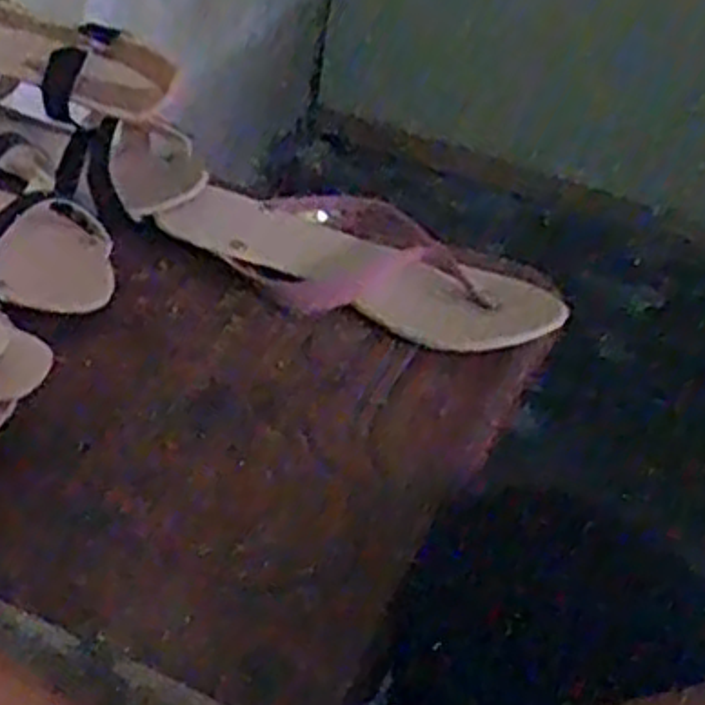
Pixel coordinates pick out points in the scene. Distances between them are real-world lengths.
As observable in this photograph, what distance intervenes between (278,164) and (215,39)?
23.7 centimetres

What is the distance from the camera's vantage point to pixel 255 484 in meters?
0.513

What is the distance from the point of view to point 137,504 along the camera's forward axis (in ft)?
1.612

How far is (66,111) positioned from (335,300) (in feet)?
0.596

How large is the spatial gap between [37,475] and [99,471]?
0.095 feet

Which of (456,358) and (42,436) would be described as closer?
(42,436)

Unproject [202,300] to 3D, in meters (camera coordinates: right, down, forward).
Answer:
(-0.083, -0.028, 0.594)

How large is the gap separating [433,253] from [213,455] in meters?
0.177

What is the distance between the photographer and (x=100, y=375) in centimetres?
54.0

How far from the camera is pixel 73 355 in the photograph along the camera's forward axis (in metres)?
0.546

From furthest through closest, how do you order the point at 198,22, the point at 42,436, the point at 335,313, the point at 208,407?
1. the point at 198,22
2. the point at 335,313
3. the point at 208,407
4. the point at 42,436

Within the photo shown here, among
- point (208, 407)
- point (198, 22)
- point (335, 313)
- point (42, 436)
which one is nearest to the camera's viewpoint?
point (42, 436)

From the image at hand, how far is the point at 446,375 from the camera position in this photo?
1.870 ft

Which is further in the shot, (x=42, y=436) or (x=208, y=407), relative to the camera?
(x=208, y=407)

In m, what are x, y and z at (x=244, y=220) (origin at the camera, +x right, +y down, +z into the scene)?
(-0.063, -0.073, 0.624)

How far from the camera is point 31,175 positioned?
63.3 cm

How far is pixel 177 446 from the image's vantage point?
52.3cm

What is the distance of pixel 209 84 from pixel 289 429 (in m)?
0.736

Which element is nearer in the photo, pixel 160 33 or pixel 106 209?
pixel 106 209

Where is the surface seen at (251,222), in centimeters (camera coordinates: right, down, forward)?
(-5.9, -7.2, 62.6)

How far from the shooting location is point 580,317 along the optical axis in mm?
587

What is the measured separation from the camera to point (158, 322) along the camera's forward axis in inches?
22.93

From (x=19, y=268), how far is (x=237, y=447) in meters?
0.161
